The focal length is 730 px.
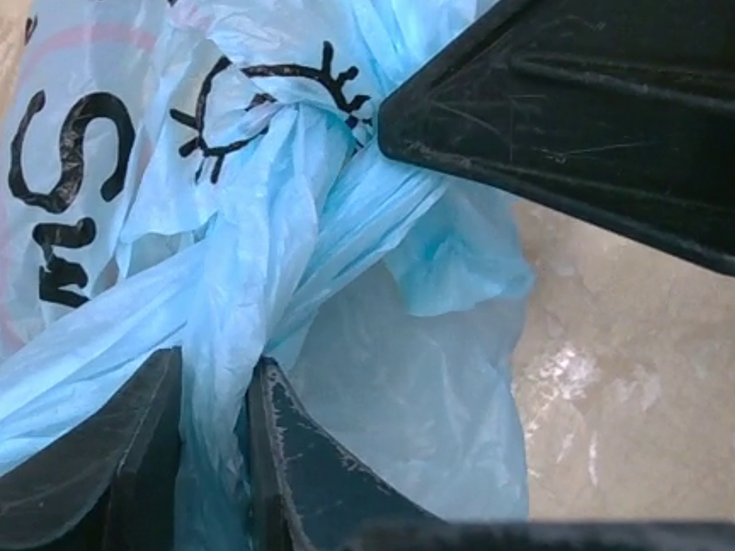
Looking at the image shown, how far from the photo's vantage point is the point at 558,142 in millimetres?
131

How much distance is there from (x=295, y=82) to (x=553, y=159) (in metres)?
0.05

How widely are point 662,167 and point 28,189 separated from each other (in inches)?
5.10

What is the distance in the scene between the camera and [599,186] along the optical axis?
0.13 m

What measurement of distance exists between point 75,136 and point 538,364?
0.759 ft

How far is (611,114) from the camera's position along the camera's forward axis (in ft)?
0.41

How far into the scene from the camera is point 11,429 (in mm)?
129

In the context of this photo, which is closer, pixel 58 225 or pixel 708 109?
pixel 708 109

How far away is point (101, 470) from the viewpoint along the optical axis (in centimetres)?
8.3

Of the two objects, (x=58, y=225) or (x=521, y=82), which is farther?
(x=58, y=225)

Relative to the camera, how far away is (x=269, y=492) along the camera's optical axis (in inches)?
3.23

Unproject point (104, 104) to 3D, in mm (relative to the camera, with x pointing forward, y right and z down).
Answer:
(153, -58, -38)

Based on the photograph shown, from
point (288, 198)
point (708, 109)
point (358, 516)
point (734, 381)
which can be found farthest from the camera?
point (734, 381)

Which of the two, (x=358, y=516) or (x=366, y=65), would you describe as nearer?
(x=358, y=516)

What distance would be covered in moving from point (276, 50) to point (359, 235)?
0.04 meters

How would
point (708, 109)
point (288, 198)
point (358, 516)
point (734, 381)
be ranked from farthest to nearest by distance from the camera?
point (734, 381)
point (288, 198)
point (708, 109)
point (358, 516)

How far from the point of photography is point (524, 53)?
13.1cm

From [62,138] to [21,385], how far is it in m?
0.06

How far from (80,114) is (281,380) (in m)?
0.08

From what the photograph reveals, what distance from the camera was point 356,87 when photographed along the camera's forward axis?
0.15m

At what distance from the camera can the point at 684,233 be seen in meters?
0.12

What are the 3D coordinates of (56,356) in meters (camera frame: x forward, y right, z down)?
(0.135, -0.060, 0.016)

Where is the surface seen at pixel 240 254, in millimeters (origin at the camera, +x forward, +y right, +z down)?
(132, -24, -4)
